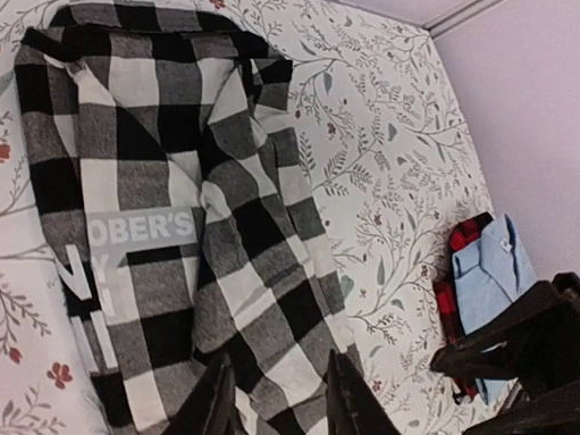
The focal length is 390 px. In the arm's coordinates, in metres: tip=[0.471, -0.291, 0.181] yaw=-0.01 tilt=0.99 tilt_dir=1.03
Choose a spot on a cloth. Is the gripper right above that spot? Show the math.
Cloth: pixel (153, 107)
Going straight down, the gripper lands at: (122, 331)
Offset right in the image ≈ 0.006 m
Offset up in the image ≈ 0.160 m
Image right, in the arm's axes = (cos(yaw), sin(yaw)) = (cos(-0.01), sin(-0.01)) = (1.000, -0.010)
Image up, in the arm's axes = (-sin(yaw), cos(yaw)) = (0.010, 1.000)
Move = offset right × image right + offset up × image up = 0.006 × (1.000, -0.010) + 0.160 × (0.010, 1.000) = (0.008, 0.160) m
New position = tip + move = (0.471, -0.291) + (0.008, 0.160) = (0.479, -0.131) m
Distance to move = √(0.008² + 0.160²) = 0.160 m
Lined up (within 0.02 m)? 0.160 ≥ 0.02, so no
